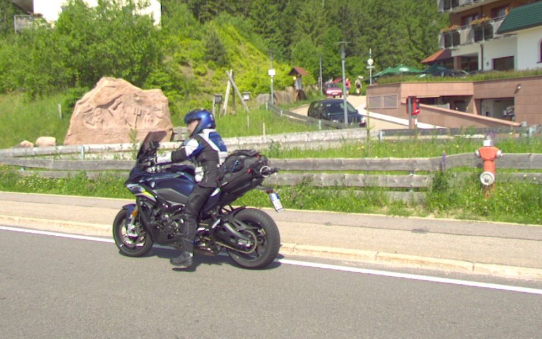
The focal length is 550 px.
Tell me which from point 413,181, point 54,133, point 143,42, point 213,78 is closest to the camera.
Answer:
point 413,181

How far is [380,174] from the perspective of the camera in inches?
359

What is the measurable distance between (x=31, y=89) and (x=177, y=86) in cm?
752

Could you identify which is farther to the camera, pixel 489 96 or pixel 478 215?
pixel 489 96

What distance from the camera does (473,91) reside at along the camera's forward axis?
94.8ft

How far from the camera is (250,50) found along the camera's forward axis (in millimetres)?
48397

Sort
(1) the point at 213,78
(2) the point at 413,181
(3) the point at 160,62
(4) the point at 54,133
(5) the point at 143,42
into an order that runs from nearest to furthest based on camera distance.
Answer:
(2) the point at 413,181
(4) the point at 54,133
(5) the point at 143,42
(3) the point at 160,62
(1) the point at 213,78

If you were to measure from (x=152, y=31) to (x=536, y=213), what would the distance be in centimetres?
2255

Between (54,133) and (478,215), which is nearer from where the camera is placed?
(478,215)

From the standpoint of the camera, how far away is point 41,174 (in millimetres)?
12103

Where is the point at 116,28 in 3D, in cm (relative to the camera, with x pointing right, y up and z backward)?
(-701, 618, -2420)

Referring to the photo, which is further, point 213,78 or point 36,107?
point 213,78

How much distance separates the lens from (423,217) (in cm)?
786

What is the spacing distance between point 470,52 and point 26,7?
36.9 m

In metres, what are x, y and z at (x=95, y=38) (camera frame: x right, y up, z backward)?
(-8.35, 6.05, -25.46)

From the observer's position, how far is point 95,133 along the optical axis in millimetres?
18074

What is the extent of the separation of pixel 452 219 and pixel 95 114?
13.6m

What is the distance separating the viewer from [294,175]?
211 inches

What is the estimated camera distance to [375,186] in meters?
8.61

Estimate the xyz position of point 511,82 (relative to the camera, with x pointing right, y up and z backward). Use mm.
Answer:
(11360, 4037, -26347)

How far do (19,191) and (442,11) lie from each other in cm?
3990

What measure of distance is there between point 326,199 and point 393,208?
9.80 ft

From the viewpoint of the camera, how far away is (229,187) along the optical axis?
5.75 meters
